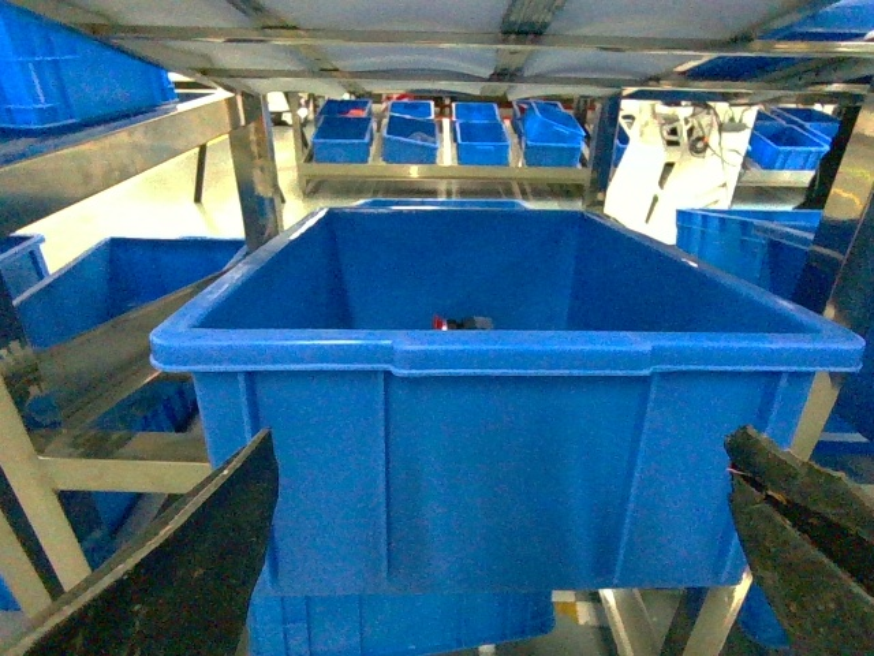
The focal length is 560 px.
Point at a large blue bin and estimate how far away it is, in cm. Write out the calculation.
Location: (541, 451)
Opposite edges: (198, 401), (805, 401)
Size in pixels = 805 - 198 = 607 px
Physical size ≈ 31.0 cm
Depth = focal length * physical size / size in pixels = 560 * 31.0 / 607 = 28.6 cm
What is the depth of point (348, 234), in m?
0.701
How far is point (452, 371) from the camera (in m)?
0.255
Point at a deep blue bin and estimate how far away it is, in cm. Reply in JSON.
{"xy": [62, 81], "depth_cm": 67.0}
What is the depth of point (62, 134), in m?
0.624
